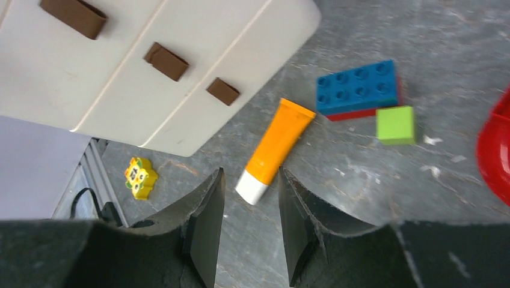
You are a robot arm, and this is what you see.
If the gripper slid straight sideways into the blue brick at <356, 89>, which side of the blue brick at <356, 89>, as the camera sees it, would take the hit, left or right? left
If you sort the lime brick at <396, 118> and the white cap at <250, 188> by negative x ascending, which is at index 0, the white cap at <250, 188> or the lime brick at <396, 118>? the lime brick
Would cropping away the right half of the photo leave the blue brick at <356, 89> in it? no
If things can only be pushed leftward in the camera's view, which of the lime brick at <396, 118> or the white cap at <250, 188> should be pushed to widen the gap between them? the white cap
